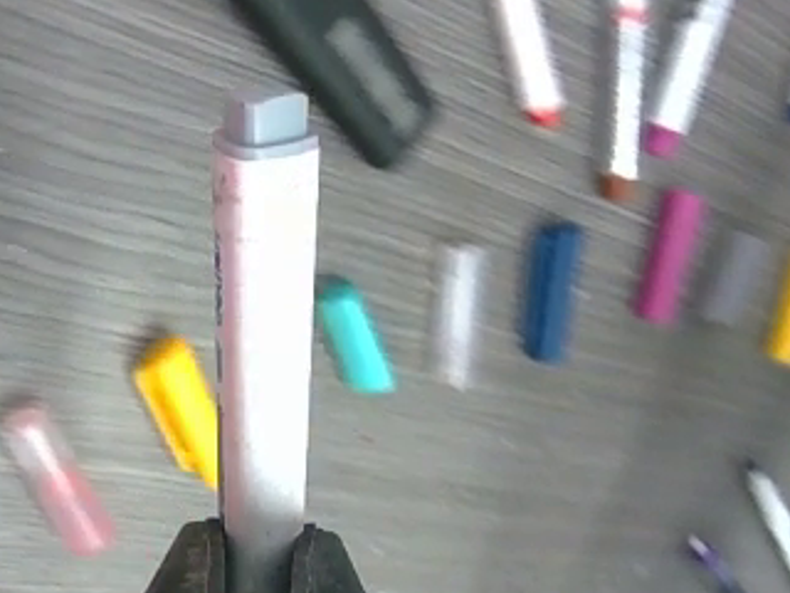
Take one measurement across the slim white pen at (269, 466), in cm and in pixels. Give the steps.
Physical size ~ 1.1 cm
Endpoints: (220, 466), (304, 466)
Apparent size = 304 - 220 = 84 px
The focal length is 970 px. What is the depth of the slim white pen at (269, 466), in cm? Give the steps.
Depth = focal length * physical size / apparent size = 970 * 1.1 / 84 = 12.7 cm
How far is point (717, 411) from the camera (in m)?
0.361
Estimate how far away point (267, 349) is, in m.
0.119
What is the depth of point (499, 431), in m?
0.309
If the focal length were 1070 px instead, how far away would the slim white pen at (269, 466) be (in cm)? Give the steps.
Depth = focal length * physical size / apparent size = 1070 * 1.1 / 84 = 14.0 cm
